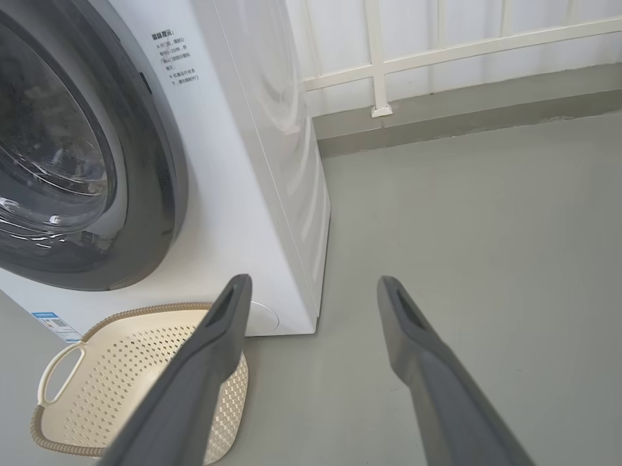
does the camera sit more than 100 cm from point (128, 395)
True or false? false
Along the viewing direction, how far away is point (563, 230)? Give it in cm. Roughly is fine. 59
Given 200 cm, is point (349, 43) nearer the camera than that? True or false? true
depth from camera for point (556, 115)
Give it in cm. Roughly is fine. 90
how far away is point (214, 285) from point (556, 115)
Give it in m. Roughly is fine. 1.04
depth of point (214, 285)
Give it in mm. 478
